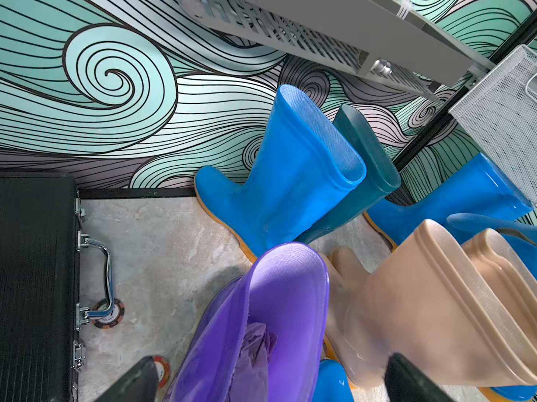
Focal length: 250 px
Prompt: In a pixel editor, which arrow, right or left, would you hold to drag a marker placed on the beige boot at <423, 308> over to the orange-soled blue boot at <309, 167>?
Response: Left

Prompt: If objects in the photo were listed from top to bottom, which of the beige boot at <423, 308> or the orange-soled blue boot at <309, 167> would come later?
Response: The beige boot

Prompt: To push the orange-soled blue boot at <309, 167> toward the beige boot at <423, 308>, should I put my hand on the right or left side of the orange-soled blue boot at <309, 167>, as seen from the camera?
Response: Left

